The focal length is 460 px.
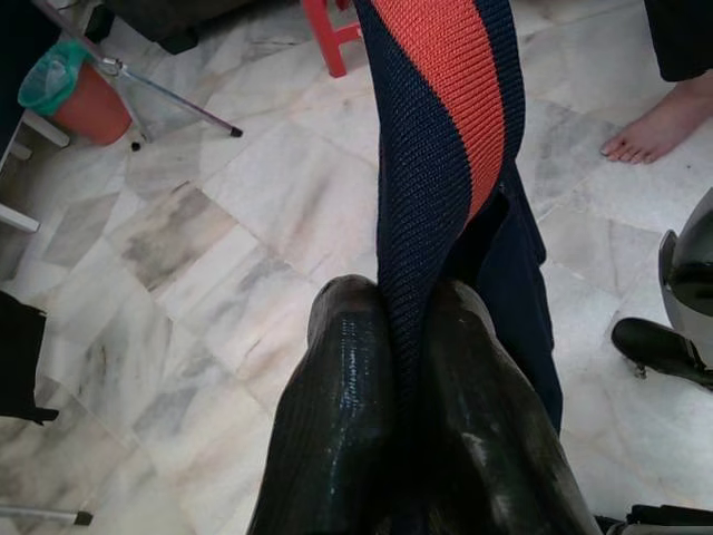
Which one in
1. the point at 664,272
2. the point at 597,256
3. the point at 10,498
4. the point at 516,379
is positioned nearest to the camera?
the point at 516,379

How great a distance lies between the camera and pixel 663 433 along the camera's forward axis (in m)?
0.658

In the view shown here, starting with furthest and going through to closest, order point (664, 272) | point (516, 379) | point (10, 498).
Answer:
point (10, 498) > point (664, 272) > point (516, 379)

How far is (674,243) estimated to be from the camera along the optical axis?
0.408 m

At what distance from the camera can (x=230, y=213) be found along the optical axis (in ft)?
3.848

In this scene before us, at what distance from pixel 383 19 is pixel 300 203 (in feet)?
3.417

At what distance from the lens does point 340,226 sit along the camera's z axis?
1.019m

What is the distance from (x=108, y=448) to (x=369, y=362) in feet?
3.912

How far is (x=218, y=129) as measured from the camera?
133.7cm

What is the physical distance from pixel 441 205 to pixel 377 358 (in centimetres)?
2.5

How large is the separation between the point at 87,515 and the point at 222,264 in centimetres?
60.8

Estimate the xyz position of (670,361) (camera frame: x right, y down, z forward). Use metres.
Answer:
(0.450, 0.140, 0.654)

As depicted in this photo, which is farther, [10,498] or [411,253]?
[10,498]

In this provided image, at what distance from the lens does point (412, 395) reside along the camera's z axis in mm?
67

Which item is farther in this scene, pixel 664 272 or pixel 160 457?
pixel 160 457

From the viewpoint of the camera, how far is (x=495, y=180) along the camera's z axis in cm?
7.4

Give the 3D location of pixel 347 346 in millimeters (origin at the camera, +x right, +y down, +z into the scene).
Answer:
(-2, 11, 61)

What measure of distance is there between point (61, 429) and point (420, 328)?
1334 millimetres

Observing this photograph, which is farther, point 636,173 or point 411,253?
point 636,173

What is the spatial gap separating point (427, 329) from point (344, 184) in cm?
101.8

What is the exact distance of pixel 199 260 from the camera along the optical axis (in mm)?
1148

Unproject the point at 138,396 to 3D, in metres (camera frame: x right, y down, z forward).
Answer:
(-0.523, 0.305, 1.048)

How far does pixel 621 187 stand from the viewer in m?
0.830
